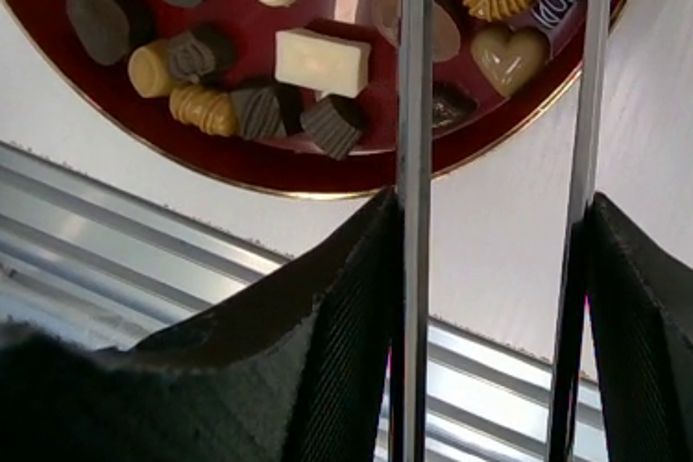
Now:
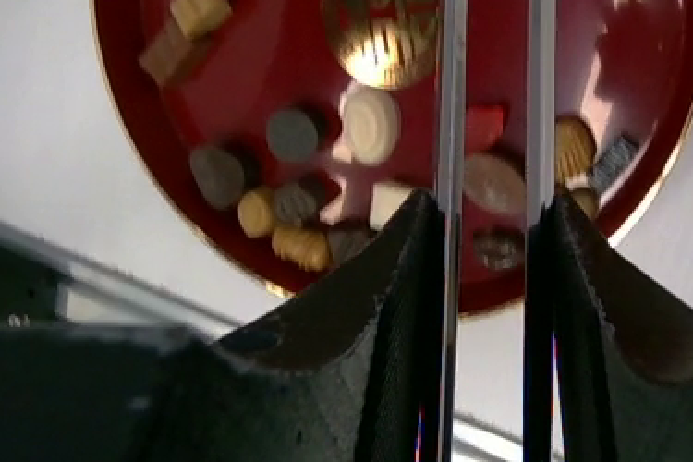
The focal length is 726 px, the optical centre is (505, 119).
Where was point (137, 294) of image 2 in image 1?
[40, 170]
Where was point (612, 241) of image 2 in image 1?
[558, 89]
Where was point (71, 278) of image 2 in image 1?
out of view
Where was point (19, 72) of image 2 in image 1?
out of view
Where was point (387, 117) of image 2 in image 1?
out of view
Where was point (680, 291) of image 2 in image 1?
[647, 155]
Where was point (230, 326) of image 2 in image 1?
[139, 205]
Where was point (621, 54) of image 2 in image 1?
out of view
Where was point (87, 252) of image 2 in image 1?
out of view
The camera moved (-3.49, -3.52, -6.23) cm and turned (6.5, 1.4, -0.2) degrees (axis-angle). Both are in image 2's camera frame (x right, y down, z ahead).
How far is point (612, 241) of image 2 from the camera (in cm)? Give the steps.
Same point in image 1: (558, 89)
Lens distortion: small
With the camera's turn undone = (558, 89) rotated by (-6.5, -1.4, 0.2) degrees = (540, 172)
Shift in x = 540 - 612 = -72 px
Pixels from centre = 540 - 505 = 35 px
Depth = (focal length * move right - pixels from centre * move ahead) / shift = (726 * (-3.49) - 35 * (-6.23)) / (-72) = (-2533.74 - (-218.05)) / (-72) = -2315.69 / (-72) = 32.2 cm
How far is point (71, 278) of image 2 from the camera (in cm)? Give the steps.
Same point in image 1: out of view, so can't triangulate
Estimated depth ~ 42.9 cm
